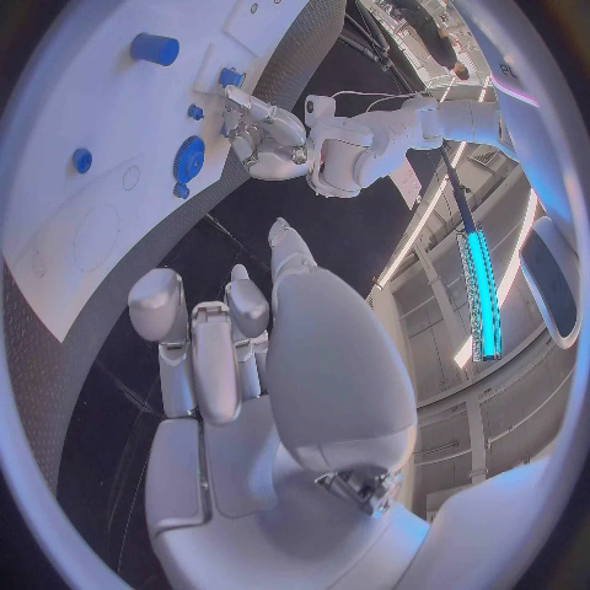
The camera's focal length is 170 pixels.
The surface at (341,268) appears at a camera distance of 115.4 cm.
Of the pair the surface at (166,140) and the surface at (323,246), the one farther out is the surface at (323,246).
The depth of the surface at (434,304) is 212.5 cm.
The surface at (229,151) appears at a camera distance of 31.4 cm.
Looking at the surface at (220,245) and the surface at (436,323), the camera sits closer to the surface at (220,245).
In the real scene, the surface at (434,304) and the surface at (341,268) are separated by 226.4 cm, point to point.
